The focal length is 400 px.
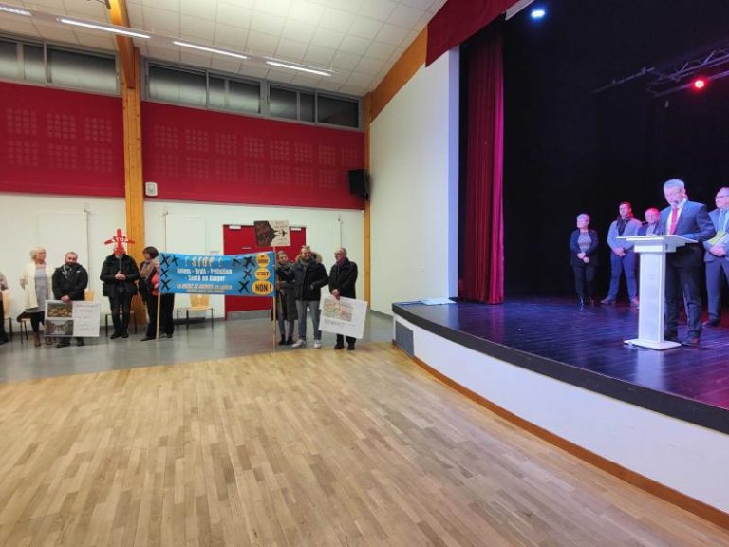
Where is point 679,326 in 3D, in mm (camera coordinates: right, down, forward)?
(3111, 520, 3609)

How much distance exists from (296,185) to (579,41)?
18.1ft

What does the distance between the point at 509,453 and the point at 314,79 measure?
774 cm

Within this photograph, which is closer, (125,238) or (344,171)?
(125,238)

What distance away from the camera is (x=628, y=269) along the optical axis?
5.01 meters

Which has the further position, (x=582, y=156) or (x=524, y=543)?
(x=582, y=156)

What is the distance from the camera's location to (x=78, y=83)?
719 cm

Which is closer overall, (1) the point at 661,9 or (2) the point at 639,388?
(2) the point at 639,388

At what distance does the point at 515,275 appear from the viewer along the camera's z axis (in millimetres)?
7219

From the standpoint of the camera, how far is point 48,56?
7070mm

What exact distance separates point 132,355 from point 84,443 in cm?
259

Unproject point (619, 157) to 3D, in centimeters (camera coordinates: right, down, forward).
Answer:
(423, -193, 616)

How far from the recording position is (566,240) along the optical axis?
6.97 m

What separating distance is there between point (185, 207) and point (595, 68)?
7295mm

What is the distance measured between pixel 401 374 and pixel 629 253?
3.60m

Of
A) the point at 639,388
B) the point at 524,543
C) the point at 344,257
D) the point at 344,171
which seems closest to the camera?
the point at 524,543

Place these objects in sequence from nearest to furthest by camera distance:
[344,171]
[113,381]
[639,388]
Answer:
1. [639,388]
2. [113,381]
3. [344,171]

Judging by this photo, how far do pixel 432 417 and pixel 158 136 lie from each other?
23.3ft

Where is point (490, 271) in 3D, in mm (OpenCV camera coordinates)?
(1750, -33, 5328)

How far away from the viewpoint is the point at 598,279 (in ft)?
23.0

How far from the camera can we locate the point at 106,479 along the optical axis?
228cm

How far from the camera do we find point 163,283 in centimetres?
595

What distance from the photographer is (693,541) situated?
1463mm
